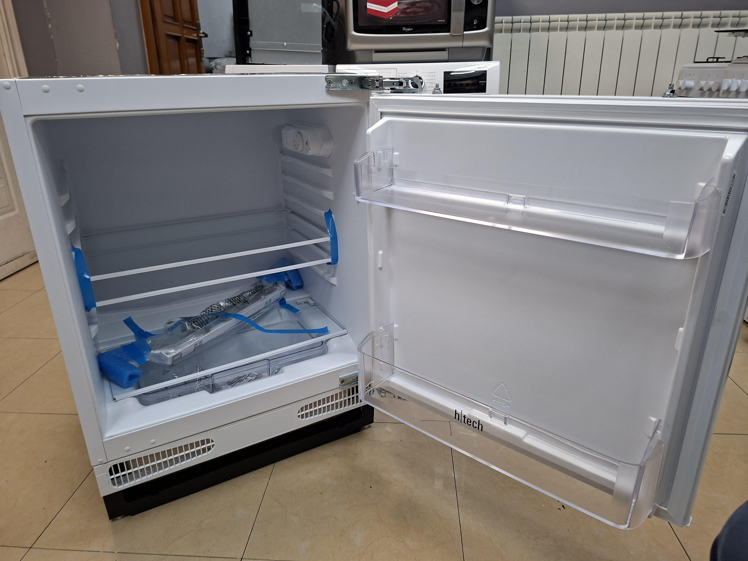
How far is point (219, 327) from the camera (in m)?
1.191
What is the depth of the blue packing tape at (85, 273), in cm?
88.4
